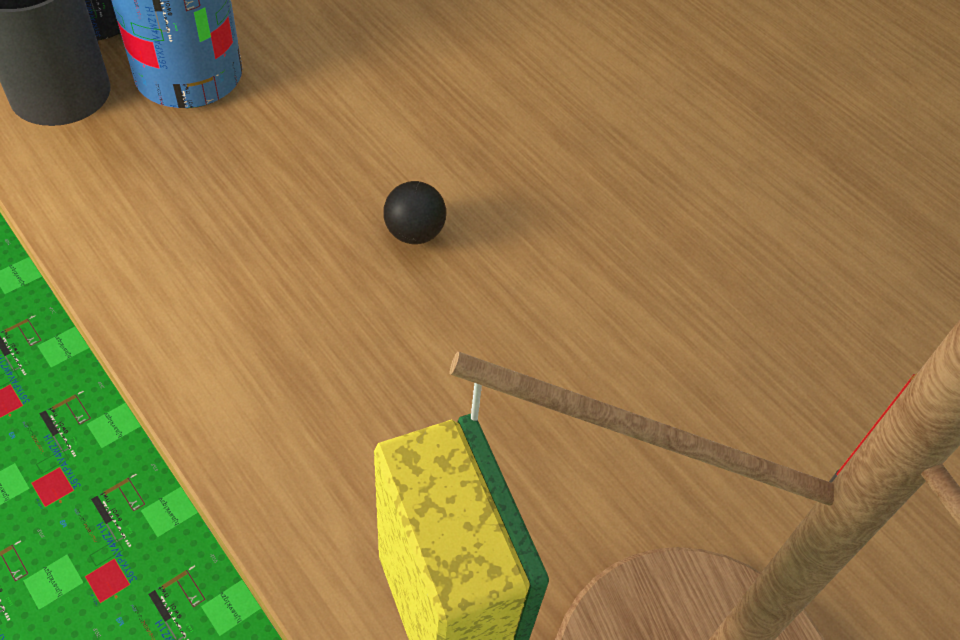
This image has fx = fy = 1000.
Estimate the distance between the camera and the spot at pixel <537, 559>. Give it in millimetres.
304 millimeters
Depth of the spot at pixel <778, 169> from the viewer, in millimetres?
756 millimeters
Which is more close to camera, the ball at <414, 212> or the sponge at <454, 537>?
the sponge
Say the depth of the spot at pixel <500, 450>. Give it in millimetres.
605 millimeters
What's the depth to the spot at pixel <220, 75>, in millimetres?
740 millimeters
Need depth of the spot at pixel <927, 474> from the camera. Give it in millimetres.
294 millimeters
